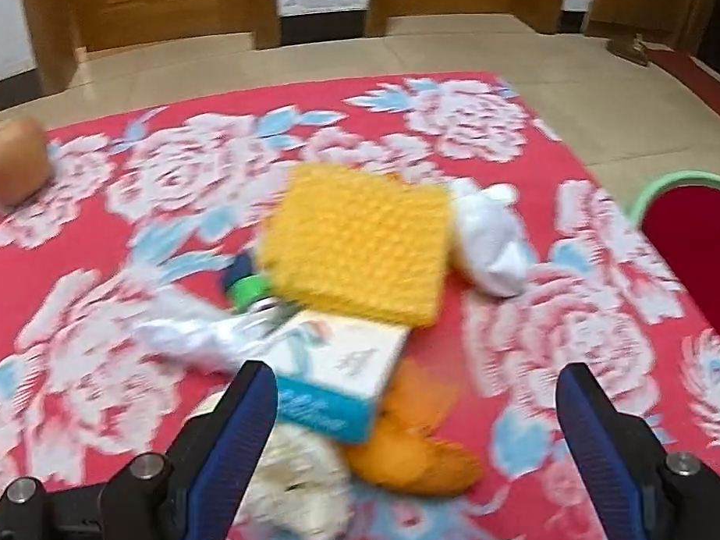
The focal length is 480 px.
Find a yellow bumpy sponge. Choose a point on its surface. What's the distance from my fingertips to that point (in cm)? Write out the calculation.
Where the fingertips would meet: at (420, 367), depth ~ 13.1 cm
Yellow bumpy sponge: at (351, 243), depth ~ 22.6 cm
Forward = object depth - fingertip depth = 22.6 - 13.1 = 9.5 cm
Right of the fingertips ~ -3.3 cm
Down from the fingertips ~ -3.5 cm
Straight-line distance = sqrt(forward**2 + right**2 + down**2) = sqrt(9.5**2 + (-3.3)**2 + (-3.5)**2) = 10.6 cm
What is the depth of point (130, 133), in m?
0.348
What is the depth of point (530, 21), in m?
2.195
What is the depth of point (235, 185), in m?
0.313
